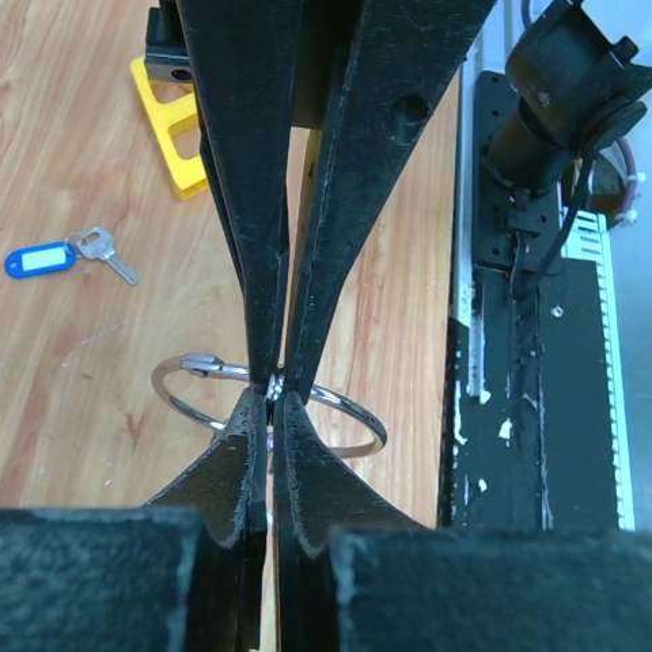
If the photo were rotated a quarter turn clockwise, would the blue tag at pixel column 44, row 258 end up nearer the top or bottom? Top
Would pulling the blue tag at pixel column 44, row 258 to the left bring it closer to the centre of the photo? No
